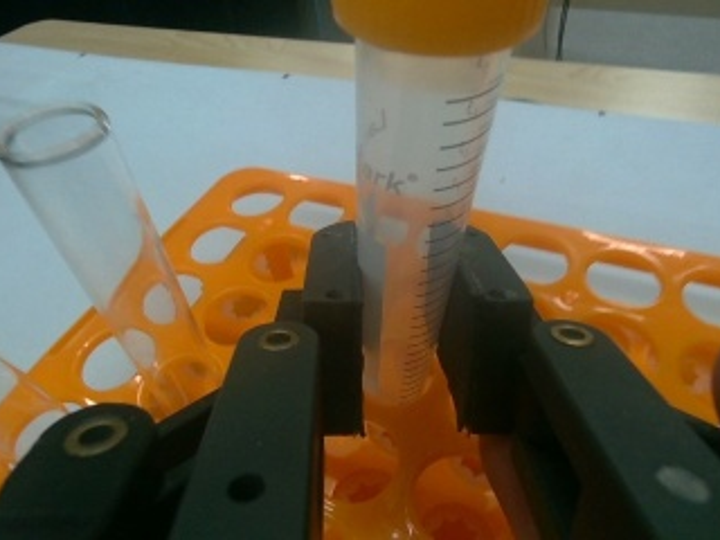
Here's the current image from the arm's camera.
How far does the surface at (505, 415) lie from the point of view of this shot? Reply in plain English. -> Somewhere near 3.1 inches.
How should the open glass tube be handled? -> Grip it gently and keep it upright, since glass can crack and it has no lid.
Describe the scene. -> A black two-fingered gripper is around a clear plastic tube with an orange cap and graduation marks. Below it is an orange rack with many holes, holding open clear tubes on the left. The rack sits on a pale surface with a wooden edge behind it.
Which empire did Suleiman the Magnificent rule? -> The Ottoman Empire
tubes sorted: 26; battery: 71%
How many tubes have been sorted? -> 26 tubes have been sorted.
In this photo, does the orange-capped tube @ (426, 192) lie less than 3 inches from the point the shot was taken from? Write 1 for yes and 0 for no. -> 1
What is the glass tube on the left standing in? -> The glass tube on the left is standing in the orange rack.
